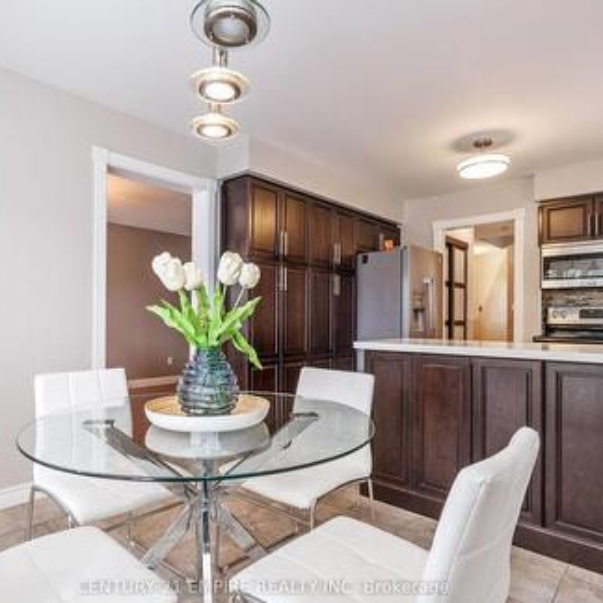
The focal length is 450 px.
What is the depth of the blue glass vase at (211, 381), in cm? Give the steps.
Edge pixels: (207, 347), (207, 416)
Actual span ≈ 24.3 cm
Apparent span = 416 − 347 = 69 px
Distance = focal length × actual span / apparent span = 450 × 24.3 / 69 = 158.5 cm
